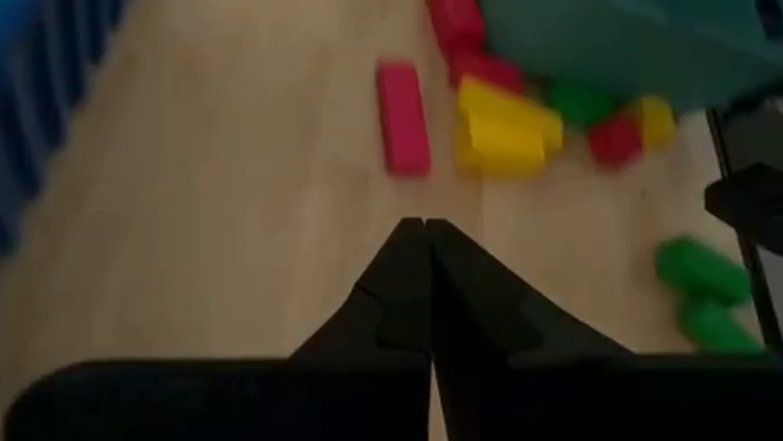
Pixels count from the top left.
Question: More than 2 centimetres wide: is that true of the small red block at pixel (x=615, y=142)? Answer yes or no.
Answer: yes

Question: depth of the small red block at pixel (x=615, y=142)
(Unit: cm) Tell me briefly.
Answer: 44.5 centimetres.

